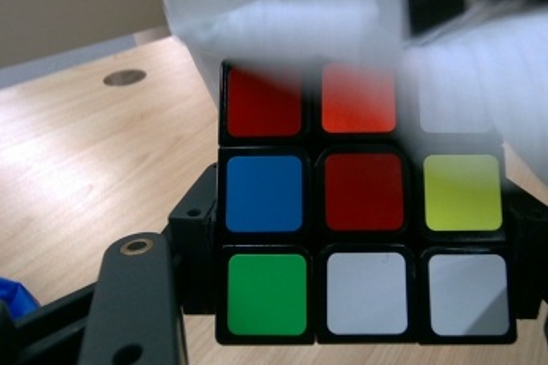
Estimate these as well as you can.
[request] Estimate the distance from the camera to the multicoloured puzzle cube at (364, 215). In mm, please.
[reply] 71
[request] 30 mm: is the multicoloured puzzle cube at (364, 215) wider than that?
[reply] Yes.
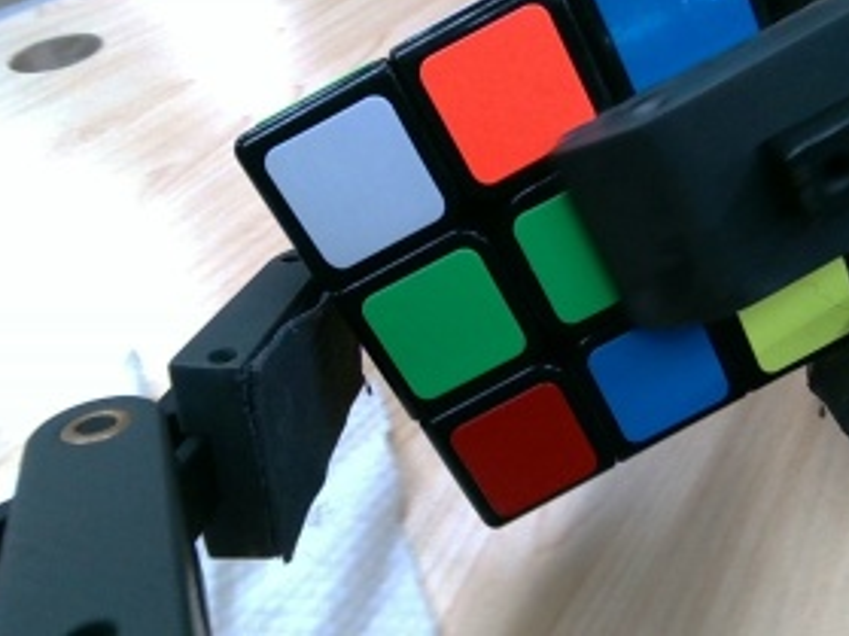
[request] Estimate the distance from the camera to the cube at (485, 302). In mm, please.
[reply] 81
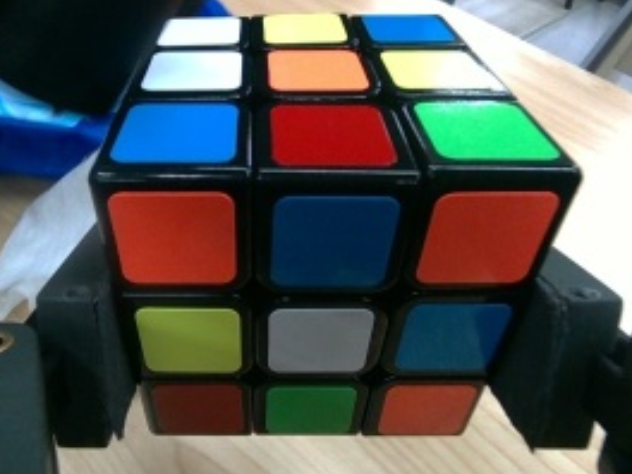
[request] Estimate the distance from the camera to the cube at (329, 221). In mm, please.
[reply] 66
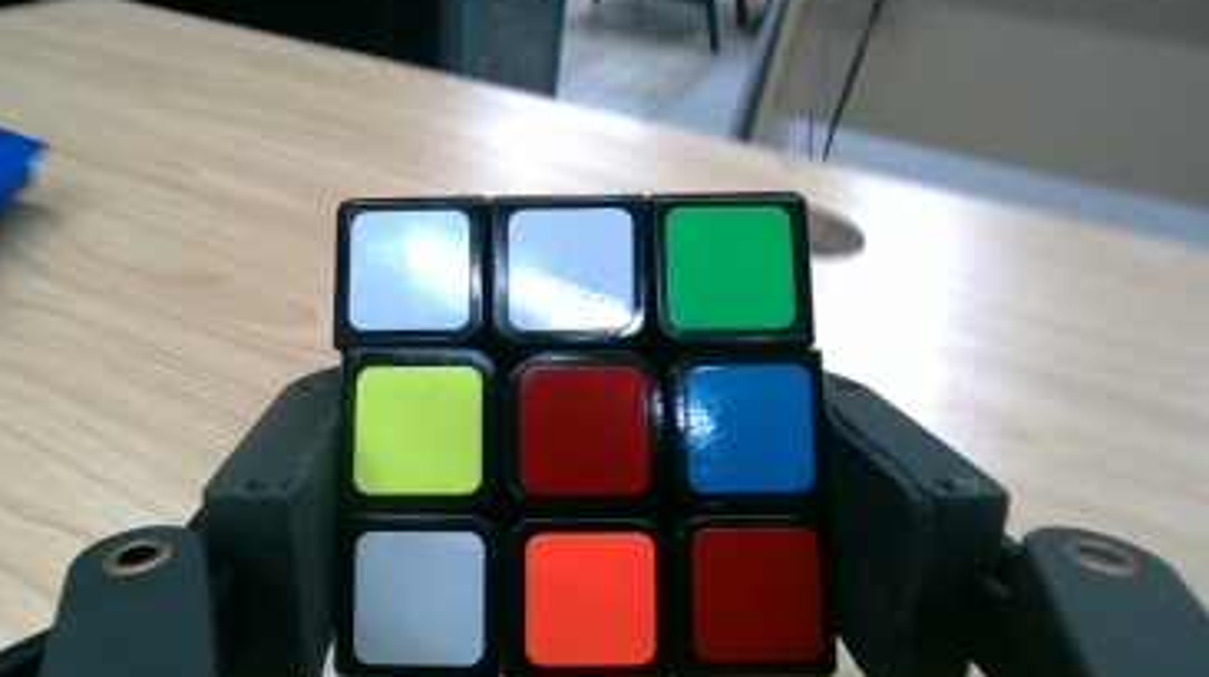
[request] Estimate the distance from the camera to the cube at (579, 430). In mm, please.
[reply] 84
